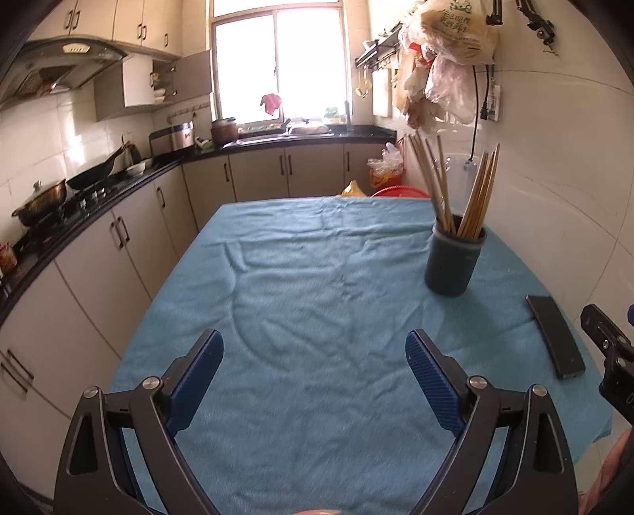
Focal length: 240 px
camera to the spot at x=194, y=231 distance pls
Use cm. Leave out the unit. 163.5
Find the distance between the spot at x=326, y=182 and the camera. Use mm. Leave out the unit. 1512
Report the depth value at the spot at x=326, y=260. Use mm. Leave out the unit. 406
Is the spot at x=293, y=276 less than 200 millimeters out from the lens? no
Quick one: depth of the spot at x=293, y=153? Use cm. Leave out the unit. 139.8
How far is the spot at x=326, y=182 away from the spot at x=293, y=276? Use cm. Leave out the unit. 126.8
